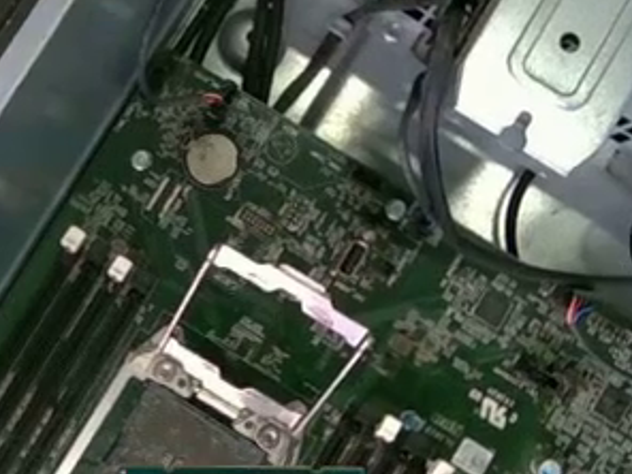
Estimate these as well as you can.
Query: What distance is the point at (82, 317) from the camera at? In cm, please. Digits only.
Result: 31.6
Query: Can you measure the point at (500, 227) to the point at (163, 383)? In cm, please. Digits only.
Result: 15.0
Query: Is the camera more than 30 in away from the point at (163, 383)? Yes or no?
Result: no
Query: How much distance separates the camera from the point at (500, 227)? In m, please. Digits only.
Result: 0.357
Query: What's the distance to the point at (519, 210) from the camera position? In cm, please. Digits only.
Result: 35.9
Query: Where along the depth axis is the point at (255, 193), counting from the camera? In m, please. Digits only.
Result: 0.331
